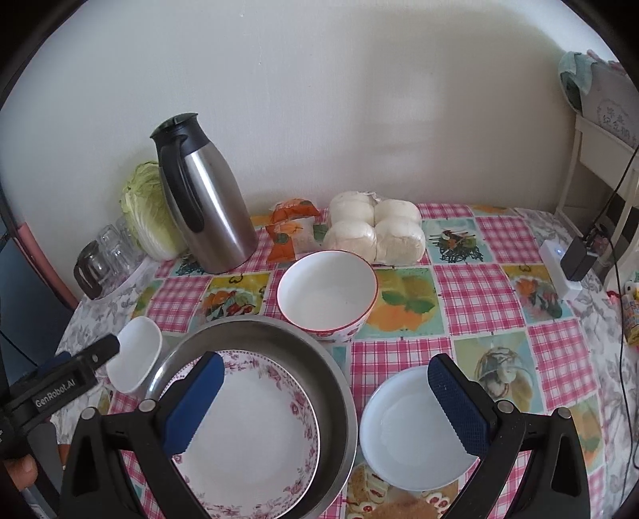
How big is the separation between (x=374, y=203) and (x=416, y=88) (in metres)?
0.252

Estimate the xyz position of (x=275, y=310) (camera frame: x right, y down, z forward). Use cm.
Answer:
(-6.7, 4.1, 33.5)

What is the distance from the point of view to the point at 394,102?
0.352 meters

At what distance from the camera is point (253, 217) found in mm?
523

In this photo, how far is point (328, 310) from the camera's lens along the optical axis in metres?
0.320

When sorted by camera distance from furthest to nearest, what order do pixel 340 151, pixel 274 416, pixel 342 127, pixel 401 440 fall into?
pixel 340 151 > pixel 342 127 > pixel 274 416 > pixel 401 440

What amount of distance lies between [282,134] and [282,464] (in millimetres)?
517

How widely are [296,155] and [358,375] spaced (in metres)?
0.417

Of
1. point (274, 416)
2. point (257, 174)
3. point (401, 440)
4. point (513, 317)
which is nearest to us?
point (401, 440)

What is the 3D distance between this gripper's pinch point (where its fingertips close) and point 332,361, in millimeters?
91

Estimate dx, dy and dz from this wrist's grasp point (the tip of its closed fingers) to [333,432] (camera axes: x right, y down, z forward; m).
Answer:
(0.007, 0.093, 0.053)

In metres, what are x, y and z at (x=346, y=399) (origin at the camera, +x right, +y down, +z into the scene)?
(0.019, 0.098, 0.188)

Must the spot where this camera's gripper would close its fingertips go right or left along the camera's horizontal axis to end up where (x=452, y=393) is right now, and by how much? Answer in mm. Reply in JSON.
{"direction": "right", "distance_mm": 49}

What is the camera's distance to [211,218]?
13.44 inches

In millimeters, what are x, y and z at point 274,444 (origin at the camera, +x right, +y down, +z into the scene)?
(-47, 155, 194)

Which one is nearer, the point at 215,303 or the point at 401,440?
the point at 401,440

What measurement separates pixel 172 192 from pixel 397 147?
0.404 m

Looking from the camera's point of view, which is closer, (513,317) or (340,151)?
(513,317)

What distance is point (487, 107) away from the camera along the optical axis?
31.6cm

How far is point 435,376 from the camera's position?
0.097 m

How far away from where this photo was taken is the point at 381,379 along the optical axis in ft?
0.824

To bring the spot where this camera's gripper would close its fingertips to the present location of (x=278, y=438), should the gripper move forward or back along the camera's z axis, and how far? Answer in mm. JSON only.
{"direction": "forward", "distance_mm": 68}

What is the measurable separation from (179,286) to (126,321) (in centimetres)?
14.3

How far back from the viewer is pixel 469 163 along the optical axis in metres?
0.414

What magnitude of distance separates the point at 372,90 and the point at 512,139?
326 millimetres

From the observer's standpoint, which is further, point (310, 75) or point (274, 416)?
point (310, 75)

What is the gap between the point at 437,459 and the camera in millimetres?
158
